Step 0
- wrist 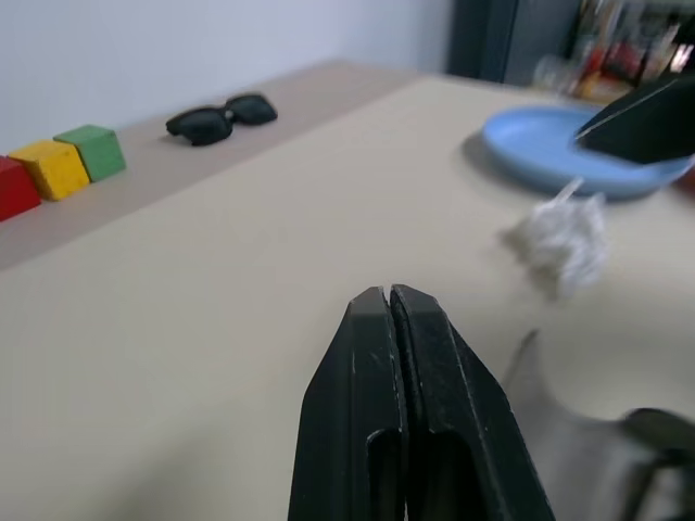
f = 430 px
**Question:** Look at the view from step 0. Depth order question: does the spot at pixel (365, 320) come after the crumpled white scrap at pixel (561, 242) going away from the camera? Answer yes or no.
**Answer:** No

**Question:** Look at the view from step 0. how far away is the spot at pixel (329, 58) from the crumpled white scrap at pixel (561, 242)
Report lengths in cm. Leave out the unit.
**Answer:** 63.7

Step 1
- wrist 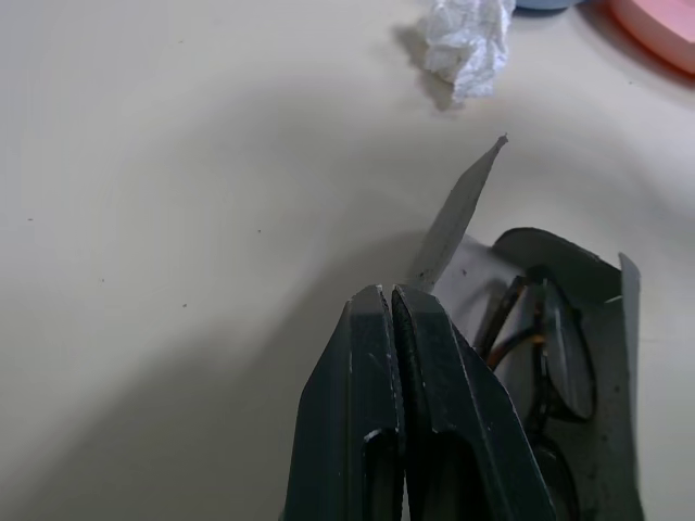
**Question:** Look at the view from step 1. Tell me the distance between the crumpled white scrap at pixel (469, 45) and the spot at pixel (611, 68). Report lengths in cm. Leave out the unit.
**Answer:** 15.4

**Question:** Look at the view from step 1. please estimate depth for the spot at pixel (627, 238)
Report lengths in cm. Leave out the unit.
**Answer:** 21.3

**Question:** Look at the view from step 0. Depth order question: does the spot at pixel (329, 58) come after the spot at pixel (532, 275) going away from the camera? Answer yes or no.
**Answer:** Yes

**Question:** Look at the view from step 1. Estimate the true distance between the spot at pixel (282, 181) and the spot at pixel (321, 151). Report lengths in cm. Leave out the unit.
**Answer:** 2.7

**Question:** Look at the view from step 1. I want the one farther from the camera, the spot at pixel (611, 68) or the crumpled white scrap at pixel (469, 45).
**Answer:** spot at pixel (611, 68)

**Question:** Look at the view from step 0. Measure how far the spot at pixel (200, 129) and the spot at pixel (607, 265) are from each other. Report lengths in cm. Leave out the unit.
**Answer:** 41.0

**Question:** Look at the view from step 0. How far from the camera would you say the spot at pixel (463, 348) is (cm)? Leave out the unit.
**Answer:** 7.3

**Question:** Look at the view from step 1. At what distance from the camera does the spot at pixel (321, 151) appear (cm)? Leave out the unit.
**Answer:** 19.4

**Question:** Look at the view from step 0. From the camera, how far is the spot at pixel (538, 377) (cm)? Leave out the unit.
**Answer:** 21.8

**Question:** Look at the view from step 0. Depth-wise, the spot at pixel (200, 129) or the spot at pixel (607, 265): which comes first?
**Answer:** spot at pixel (607, 265)

